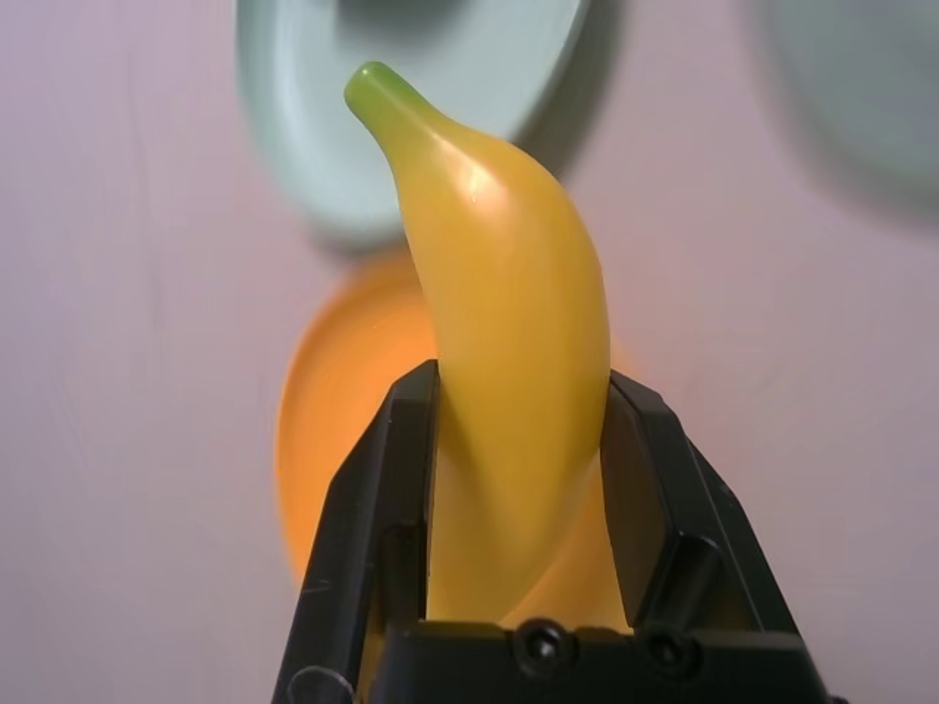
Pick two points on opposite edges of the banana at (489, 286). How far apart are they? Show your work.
True size: about 9.4 cm
Edges: (463, 127), (537, 578)
Size in pixels = sqrt((537 - 463)^2 + (578 - 127)^2) = 457 px
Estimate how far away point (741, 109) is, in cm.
16.6
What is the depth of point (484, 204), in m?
0.101
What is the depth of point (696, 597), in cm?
8.3
